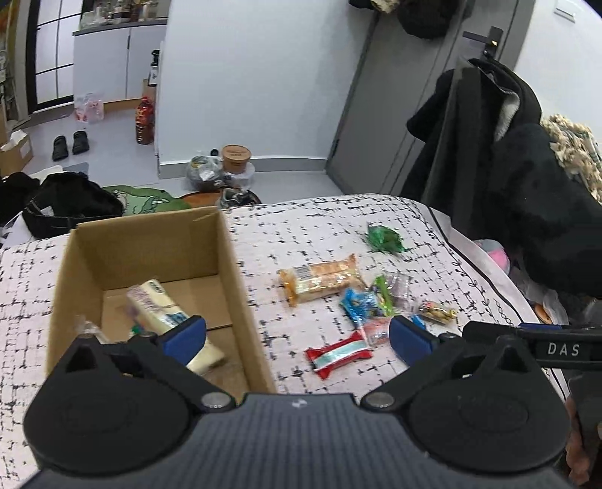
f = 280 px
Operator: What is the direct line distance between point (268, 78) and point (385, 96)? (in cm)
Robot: around 53.8 cm
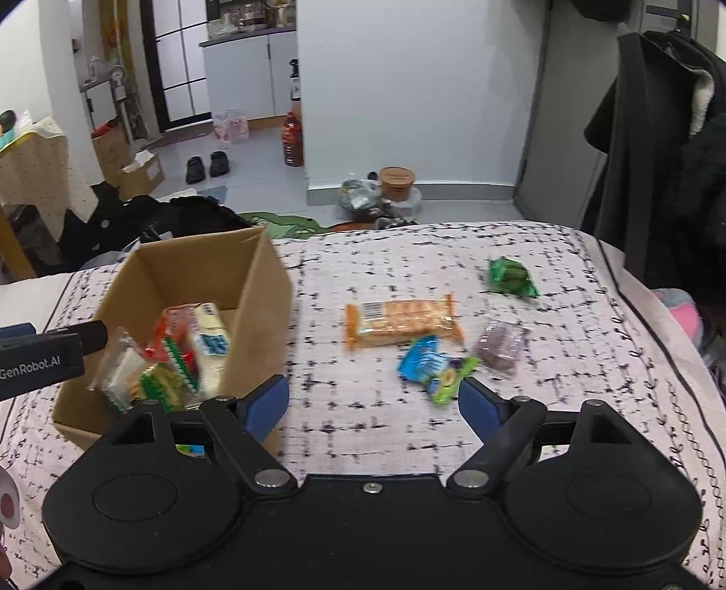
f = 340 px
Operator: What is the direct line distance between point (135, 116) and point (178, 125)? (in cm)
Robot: around 44.1 cm
